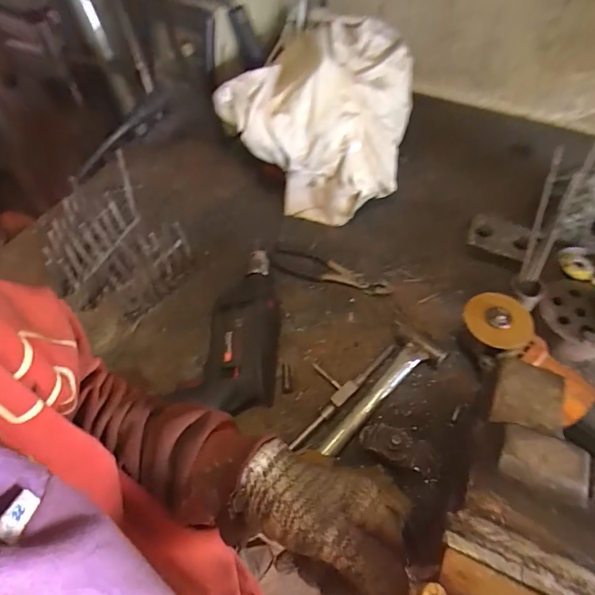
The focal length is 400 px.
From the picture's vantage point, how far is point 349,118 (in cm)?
59.5

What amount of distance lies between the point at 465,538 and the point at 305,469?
11.6cm

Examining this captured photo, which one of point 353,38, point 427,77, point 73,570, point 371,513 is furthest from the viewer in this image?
point 427,77

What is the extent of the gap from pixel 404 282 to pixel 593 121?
56.7 centimetres

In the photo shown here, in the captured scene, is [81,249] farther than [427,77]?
No

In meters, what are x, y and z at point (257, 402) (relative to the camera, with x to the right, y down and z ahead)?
(-0.051, 0.135, 0.513)

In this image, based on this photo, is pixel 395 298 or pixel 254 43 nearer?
pixel 395 298

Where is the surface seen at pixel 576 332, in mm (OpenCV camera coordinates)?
(362, 46, 502)

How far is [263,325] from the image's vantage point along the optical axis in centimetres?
52.1

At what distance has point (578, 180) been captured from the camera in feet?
1.42

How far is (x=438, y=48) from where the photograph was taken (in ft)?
2.65

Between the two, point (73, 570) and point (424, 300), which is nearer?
point (73, 570)

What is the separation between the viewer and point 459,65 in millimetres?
828

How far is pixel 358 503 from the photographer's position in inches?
11.31

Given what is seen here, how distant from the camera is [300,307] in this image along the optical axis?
23.58 inches

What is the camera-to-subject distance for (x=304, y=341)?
0.56 meters

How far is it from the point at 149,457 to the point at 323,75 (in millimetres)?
529

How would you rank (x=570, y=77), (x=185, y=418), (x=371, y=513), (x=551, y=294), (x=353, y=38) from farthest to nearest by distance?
1. (x=570, y=77)
2. (x=353, y=38)
3. (x=551, y=294)
4. (x=185, y=418)
5. (x=371, y=513)

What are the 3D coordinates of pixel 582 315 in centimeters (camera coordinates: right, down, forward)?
(37.9, 2.4, 51.6)

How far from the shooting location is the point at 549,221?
1.525 feet

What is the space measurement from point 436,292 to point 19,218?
116.4 cm

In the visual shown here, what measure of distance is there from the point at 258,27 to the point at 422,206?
0.41 m

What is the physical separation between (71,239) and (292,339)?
0.32 m
